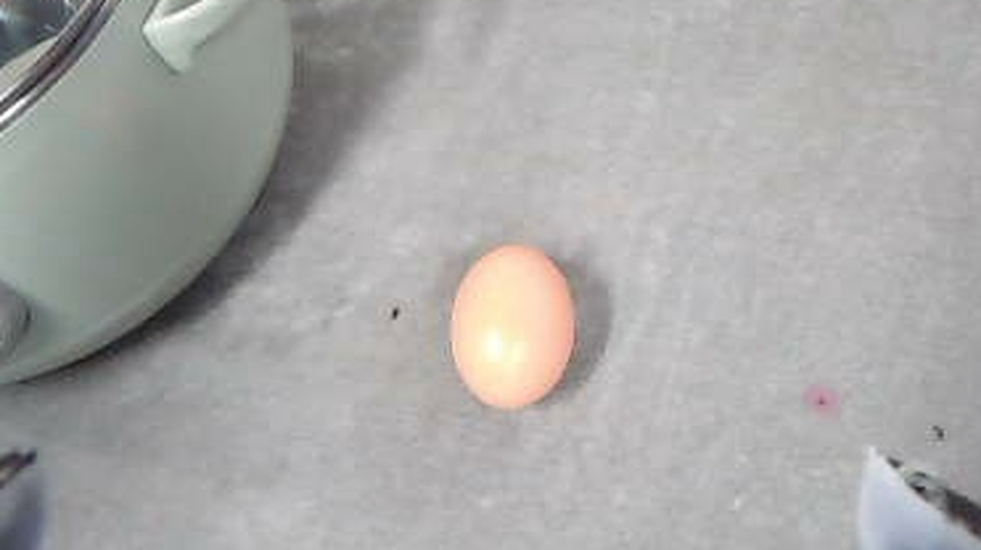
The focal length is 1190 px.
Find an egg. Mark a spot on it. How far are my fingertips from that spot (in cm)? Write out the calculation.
Where the fingertips would meet: pixel (490, 539), depth ≈ 12.3 cm
Egg: pixel (516, 315), depth ≈ 39.6 cm
Ahead = object depth - fingertip depth = 39.6 - 12.3 = 27.3 cm
Right of the fingertips ≈ 1.1 cm
Down from the fingertips ≈ -0.9 cm
Straight-line distance = sqrt(ahead^2 + right^2 + down^2) = sqrt(27.3^2 + 1.1^2 + (-0.9)^2) = 27.3 cm
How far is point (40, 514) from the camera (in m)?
0.117
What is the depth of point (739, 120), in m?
0.454
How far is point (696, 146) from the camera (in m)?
0.452
